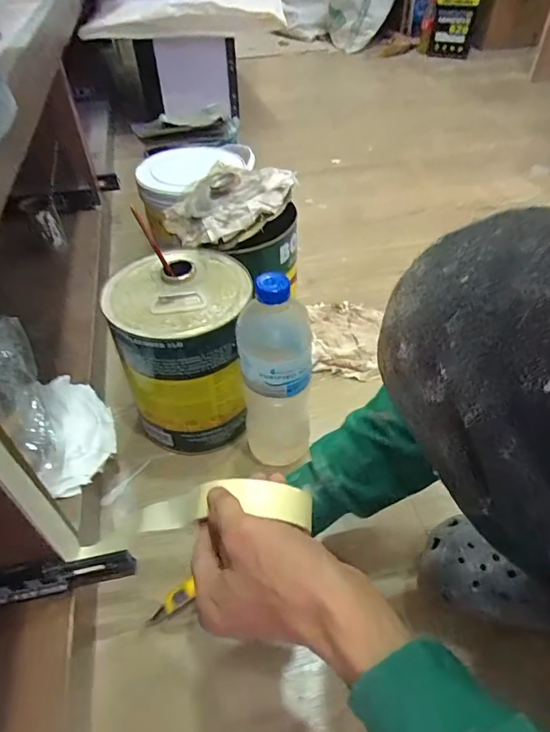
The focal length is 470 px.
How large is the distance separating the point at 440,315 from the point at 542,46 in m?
2.314

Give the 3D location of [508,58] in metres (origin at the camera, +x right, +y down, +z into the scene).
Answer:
(1.051, -1.383, 2.093)

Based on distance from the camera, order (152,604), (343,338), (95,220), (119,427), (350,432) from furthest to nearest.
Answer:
1. (95,220)
2. (343,338)
3. (119,427)
4. (152,604)
5. (350,432)

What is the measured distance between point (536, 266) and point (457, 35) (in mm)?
2516

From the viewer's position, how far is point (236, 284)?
526mm

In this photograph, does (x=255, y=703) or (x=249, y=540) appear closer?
(x=249, y=540)

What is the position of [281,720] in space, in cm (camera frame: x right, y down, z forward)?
(0.5, 31.5, 41.5)

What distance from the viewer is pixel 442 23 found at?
2066mm

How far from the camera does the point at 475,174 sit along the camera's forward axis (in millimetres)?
1637

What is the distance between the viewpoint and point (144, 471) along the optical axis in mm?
587

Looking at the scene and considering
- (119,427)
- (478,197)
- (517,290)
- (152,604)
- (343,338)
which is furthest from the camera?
(478,197)

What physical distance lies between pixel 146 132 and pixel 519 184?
1278 millimetres

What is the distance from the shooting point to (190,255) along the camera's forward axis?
567 millimetres

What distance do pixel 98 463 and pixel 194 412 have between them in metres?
0.119

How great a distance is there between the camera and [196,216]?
597 mm

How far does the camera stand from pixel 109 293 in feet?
1.682

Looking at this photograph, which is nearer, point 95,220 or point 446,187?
point 95,220

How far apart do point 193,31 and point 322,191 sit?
1.860 ft

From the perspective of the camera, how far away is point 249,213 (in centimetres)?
55.8

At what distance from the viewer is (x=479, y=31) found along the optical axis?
2071 millimetres

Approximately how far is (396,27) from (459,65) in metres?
0.456

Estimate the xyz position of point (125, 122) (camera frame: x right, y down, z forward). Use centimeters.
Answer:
(-52.4, -85.4, 163.3)

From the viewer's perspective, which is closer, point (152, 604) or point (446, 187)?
point (152, 604)
